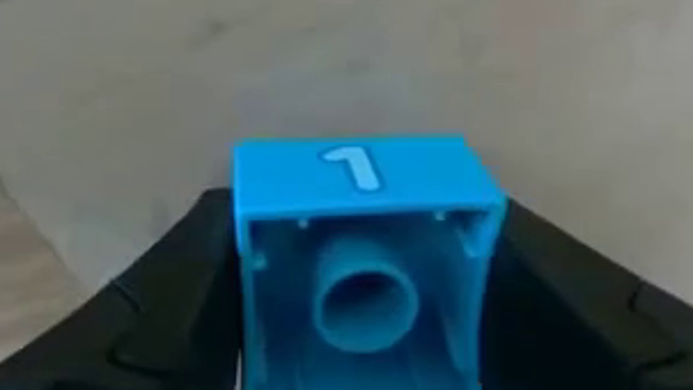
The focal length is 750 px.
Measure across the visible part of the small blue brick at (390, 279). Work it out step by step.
True size ≈ 2.9 cm
Endpoints: (241, 284), (484, 277)
Apparent size = √((484 - 241)² + (284 - 277)²) = 243 px
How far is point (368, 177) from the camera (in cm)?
8.6
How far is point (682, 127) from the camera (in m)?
0.107
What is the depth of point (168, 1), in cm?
9.1
